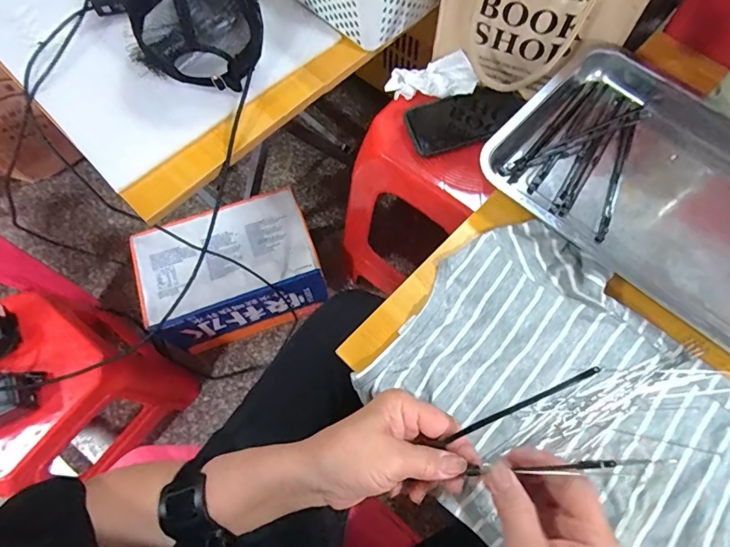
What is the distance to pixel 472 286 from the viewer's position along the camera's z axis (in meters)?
0.44

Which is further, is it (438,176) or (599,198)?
(438,176)

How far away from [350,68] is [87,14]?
0.38 m

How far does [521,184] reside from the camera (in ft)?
1.58

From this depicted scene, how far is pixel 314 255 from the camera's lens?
84.4 centimetres

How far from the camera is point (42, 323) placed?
2.418 feet

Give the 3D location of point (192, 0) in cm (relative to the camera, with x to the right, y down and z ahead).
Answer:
(-19.8, -31.2, 50.6)

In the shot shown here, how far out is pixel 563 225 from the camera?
0.47m

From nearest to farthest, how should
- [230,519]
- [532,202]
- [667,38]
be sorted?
[230,519], [532,202], [667,38]

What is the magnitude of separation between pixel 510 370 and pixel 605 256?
156 mm

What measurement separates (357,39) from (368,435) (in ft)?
1.79

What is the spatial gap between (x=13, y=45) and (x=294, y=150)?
609 mm

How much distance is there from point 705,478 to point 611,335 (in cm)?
13.4

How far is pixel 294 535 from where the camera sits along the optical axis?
446mm

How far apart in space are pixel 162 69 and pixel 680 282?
672mm

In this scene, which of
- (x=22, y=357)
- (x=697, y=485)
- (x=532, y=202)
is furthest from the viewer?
(x=22, y=357)

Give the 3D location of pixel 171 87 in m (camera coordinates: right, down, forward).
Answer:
(-0.260, -0.251, 0.597)

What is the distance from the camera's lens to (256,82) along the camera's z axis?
23.25 inches

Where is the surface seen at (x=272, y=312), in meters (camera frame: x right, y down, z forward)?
(-0.191, 0.080, 0.911)

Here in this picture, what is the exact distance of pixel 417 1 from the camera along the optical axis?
60.6 centimetres

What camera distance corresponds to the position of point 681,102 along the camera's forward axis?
1.744ft
